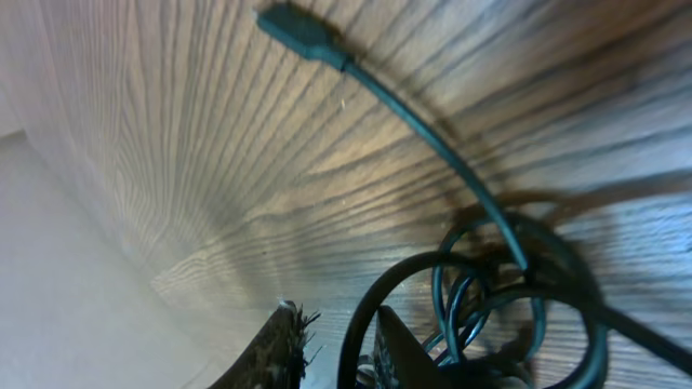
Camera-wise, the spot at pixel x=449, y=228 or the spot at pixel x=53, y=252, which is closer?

the spot at pixel x=449, y=228

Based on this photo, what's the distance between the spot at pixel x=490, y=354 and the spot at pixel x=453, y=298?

1.8 inches

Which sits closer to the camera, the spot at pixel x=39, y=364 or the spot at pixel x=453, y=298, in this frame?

the spot at pixel x=453, y=298

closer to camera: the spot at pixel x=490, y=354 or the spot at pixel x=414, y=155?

the spot at pixel x=414, y=155

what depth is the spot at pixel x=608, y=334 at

4.3 inches

